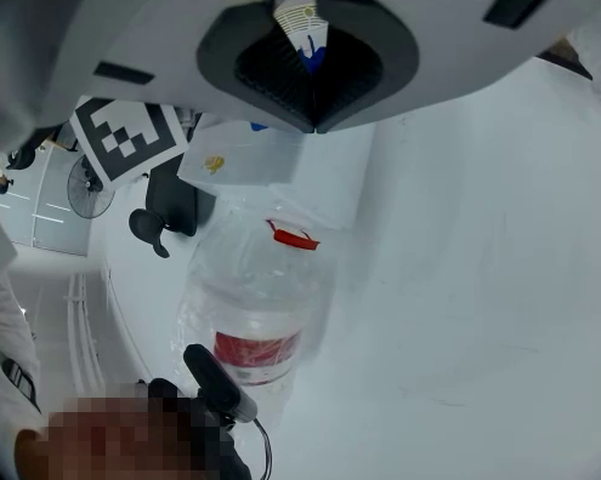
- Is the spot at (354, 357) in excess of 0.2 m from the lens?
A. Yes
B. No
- A
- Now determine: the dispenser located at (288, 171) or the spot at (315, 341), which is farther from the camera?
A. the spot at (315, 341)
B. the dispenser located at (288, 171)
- A
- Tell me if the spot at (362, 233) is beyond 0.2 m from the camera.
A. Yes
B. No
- A
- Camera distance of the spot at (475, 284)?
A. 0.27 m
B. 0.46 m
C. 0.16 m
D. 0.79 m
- A
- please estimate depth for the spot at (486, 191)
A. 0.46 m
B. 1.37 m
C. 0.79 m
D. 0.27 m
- D
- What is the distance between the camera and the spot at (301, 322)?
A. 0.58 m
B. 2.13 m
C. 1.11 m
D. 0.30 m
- D
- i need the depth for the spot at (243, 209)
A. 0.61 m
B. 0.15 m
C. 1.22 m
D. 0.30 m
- D
